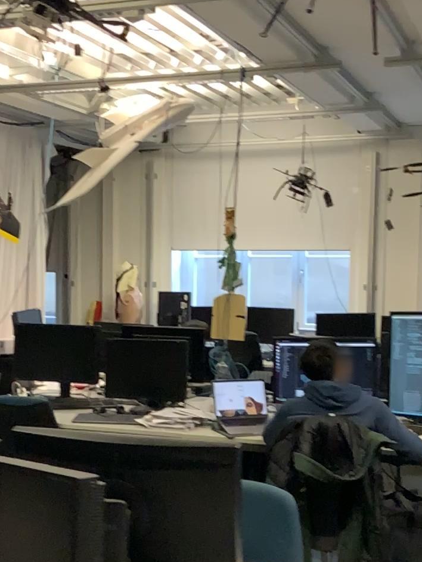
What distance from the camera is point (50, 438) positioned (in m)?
2.23

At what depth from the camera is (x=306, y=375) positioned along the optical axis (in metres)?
4.44

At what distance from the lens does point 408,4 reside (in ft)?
14.7

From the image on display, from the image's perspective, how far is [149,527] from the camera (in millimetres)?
2083

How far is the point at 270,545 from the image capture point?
271cm

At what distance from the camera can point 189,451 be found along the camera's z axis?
2.06m

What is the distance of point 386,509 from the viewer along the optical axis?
4.54m
